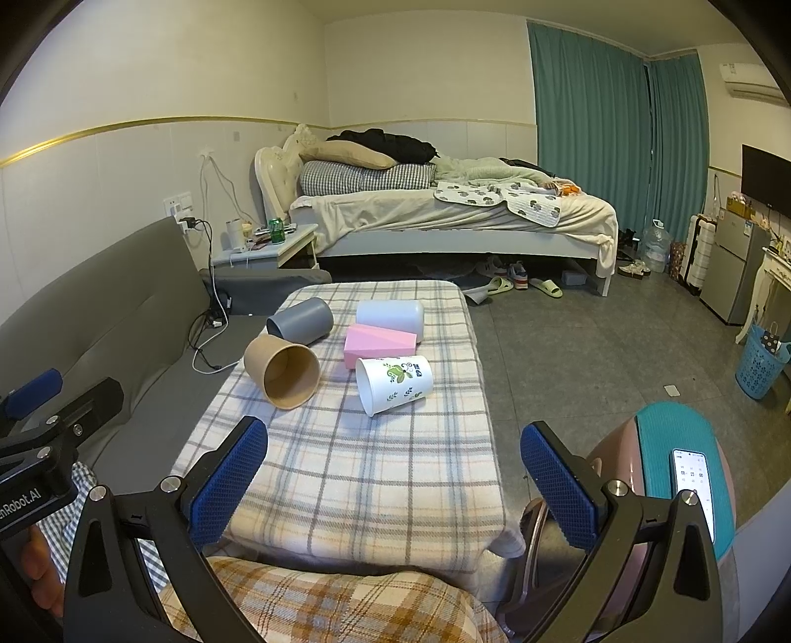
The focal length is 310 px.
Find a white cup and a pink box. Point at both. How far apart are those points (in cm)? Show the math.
White cup: at (388, 383), depth ≈ 34.3 cm
Pink box: at (366, 342), depth ≈ 41.7 cm
Difference in the image plane ≈ 5.4 cm
Depth difference = 41.7 - 34.3 = 7.4 cm
Straight-line distance = sqrt(difference in the image plane^2 + depth difference^2) = sqrt(5.4^2 + 7.4^2) = 9.2 cm
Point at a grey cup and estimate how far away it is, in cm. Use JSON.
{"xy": [306, 322], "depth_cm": 48.7}
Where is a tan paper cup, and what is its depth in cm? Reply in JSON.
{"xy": [284, 369], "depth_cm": 44.7}
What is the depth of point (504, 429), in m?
0.94
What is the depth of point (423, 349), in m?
0.48
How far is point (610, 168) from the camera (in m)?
2.40
